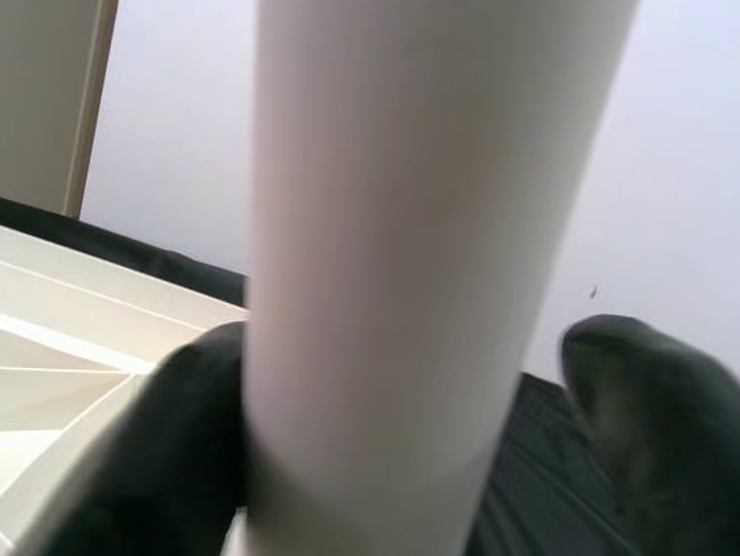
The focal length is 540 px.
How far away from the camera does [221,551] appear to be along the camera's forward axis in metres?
0.065

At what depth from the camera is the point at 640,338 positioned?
3.18 inches

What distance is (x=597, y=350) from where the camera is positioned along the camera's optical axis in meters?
0.084

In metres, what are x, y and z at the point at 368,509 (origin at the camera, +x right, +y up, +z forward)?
(0.000, -0.030, 0.068)

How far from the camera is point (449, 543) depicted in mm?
79

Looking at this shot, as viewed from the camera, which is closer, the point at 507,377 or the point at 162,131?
the point at 507,377

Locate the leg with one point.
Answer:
[408,175]

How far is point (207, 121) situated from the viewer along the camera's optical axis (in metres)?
0.556

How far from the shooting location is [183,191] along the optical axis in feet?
1.873

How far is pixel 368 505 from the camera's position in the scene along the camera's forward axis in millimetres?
68

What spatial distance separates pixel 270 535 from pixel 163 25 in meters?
0.579

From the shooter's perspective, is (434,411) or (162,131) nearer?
(434,411)

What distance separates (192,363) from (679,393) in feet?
0.208

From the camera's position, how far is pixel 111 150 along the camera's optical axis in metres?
0.570

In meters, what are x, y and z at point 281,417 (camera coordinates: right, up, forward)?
(-0.011, -0.017, 0.067)

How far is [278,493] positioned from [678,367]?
2.19 inches

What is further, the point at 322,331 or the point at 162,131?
the point at 162,131
